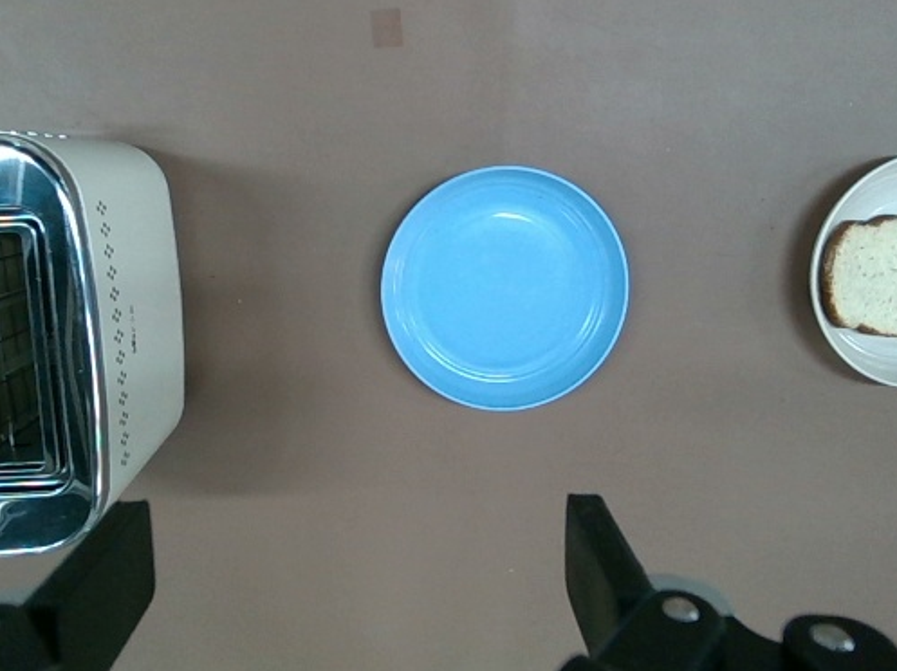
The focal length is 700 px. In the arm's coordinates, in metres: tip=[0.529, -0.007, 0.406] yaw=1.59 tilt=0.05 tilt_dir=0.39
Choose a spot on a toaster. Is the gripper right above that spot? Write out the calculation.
Toaster: at (38, 231)
Where the gripper would land: (386, 261)
Offset right in the image ≈ -0.189 m
Offset up in the image ≈ 0.046 m
Image right, in the arm's axes = (cos(yaw), sin(yaw)) = (cos(1.59), sin(1.59)) = (-0.019, 1.000)
Image up, in the arm's axes = (-sin(yaw), cos(yaw)) = (-1.000, -0.019)
Move = offset right × image right + offset up × image up = -0.189 × (-0.019, 1.000) + 0.046 × (-1.000, -0.019) = (-0.042, -0.190) m
Goal = tip + move = (0.529, -0.007) + (-0.042, -0.190) = (0.487, -0.197) m
Length of the move = √((-0.042)² + (-0.190)²) = 0.195 m
Lined up (within 0.02 m)? 0.195 ≥ 0.02, so no
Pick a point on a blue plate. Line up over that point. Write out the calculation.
Blue plate: at (504, 273)
Where the gripper would land: (386, 261)
Offset right in the image ≈ 0.096 m
Offset up in the image ≈ -0.015 m
Image right, in the arm's axes = (cos(yaw), sin(yaw)) = (cos(1.59), sin(1.59)) = (-0.019, 1.000)
Image up, in the arm's axes = (-sin(yaw), cos(yaw)) = (-1.000, -0.019)
Move = offset right × image right + offset up × image up = 0.096 × (-0.019, 1.000) + (-0.015) × (-1.000, -0.019) = (0.013, 0.096) m
Goal = tip + move = (0.529, -0.007) + (0.013, 0.096) = (0.542, 0.089) m
Length of the move = √(0.013² + 0.096²) = 0.097 m
Lined up before the move (within 0.02 m)? 0.097 ≥ 0.02, so no
